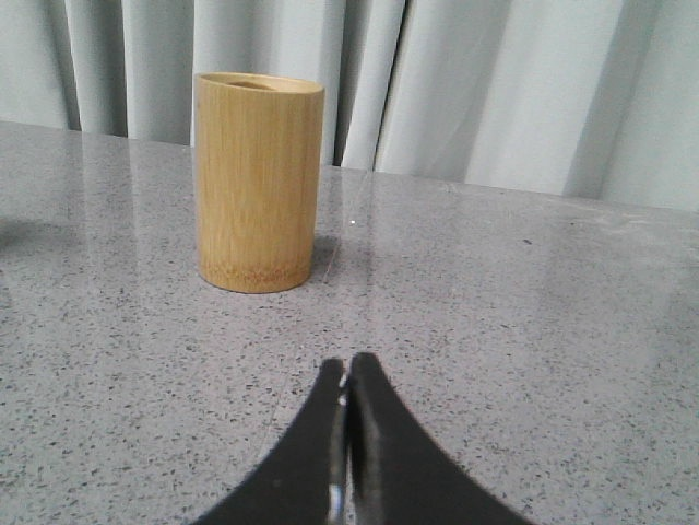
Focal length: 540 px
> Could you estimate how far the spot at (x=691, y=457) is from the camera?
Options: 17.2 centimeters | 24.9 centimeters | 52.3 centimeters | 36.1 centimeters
24.9 centimeters
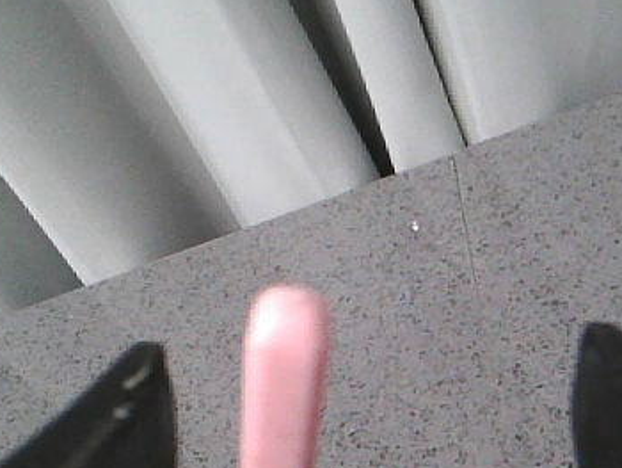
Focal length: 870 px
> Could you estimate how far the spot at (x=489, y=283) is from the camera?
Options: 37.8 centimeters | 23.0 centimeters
37.8 centimeters
